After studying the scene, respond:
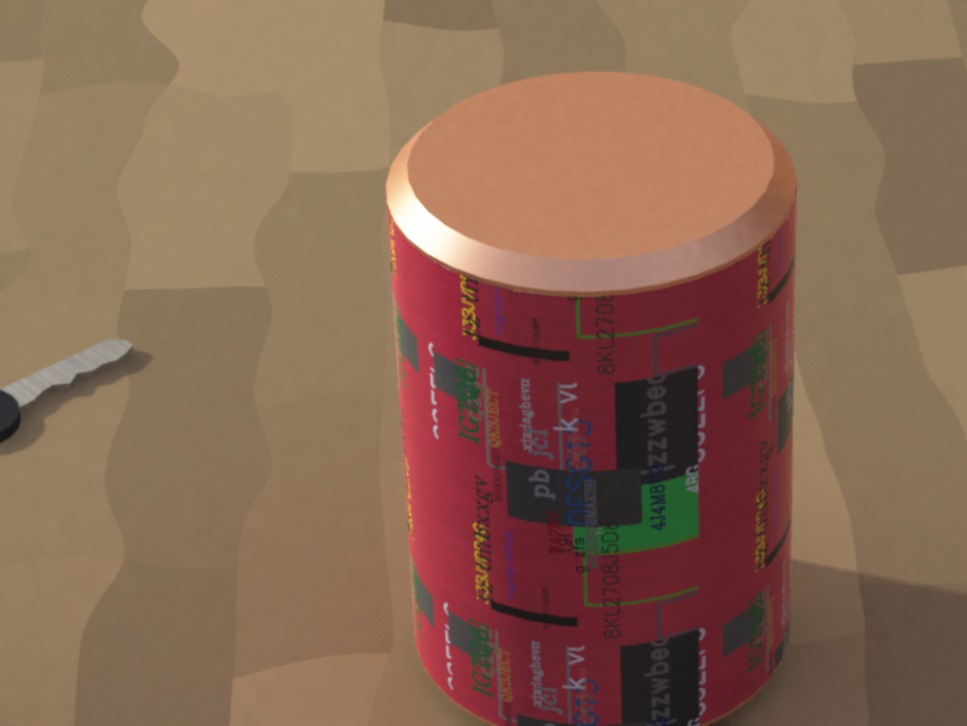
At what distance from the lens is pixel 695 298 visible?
0.579m

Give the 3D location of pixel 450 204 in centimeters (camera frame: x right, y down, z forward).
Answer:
(-0.6, -2.8, 59.1)

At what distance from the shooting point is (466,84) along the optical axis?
0.851 meters

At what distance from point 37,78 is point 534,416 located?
1.019 feet

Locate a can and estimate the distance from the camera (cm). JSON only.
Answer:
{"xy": [597, 399], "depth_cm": 58.6}

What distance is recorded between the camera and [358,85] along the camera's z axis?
2.799 feet

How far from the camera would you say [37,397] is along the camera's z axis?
73.8cm

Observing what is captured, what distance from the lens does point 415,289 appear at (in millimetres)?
595

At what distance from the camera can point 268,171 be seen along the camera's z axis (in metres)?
0.819

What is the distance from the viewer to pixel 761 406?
23.81 inches

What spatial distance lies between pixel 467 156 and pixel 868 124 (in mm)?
244

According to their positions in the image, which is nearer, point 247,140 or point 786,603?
point 786,603

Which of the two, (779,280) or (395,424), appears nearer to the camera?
(779,280)

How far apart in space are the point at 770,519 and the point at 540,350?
67mm

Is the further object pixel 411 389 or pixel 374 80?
pixel 374 80

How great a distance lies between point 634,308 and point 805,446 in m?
0.148

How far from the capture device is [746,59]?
2.811 feet

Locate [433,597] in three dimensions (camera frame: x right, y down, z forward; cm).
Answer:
(-0.9, 4.4, 63.4)
